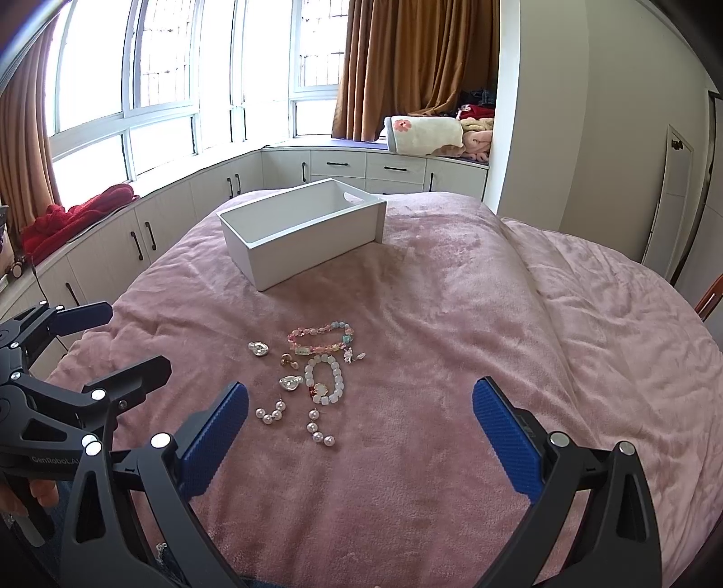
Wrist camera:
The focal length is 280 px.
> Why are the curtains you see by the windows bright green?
They aren't green; they're brown.
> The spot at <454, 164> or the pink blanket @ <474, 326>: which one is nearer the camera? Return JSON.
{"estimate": "pink blanket @ <474, 326>"}
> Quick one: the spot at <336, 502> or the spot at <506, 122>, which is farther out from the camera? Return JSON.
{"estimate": "spot at <506, 122>"}
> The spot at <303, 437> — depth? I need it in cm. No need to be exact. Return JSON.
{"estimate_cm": 27}
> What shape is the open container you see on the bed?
A rectangular box
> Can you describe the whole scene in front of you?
You are looking over a bed with a pink cover, where several pieces of jewelry lie near an empty-looking white box. Behind it are bright windows, brown curtains and low white cabinets with dark handles. Dark gripper parts with blue pads show at the edges of the view.
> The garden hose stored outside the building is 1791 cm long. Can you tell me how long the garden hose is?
The garden hose is 1791 cm long.
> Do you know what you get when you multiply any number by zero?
Multiplying any number by zero gives zero.
